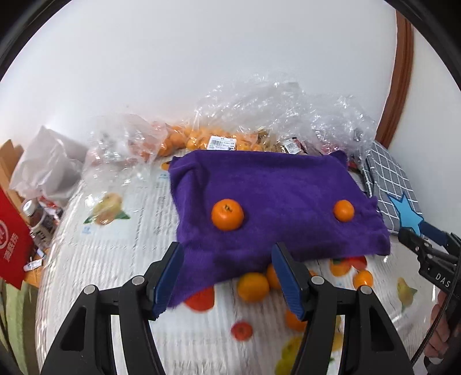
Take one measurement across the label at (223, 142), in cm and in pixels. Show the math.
Actual size ≈ 5.8 cm
Opposite edges: (208, 142), (235, 143)
Size in the image = √((235 - 208)² + (143 - 142)²) = 27 px
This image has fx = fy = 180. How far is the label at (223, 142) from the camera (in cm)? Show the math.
Depth = focal length × actual size / size in the image = 180 × 5.8 / 27 = 38.7 cm
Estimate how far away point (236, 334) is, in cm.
13.8
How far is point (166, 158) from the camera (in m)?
0.353
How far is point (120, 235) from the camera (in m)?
0.219
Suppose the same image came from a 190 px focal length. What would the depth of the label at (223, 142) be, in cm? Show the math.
Depth = focal length × actual size / size in the image = 190 × 5.8 / 27 = 40.8 cm
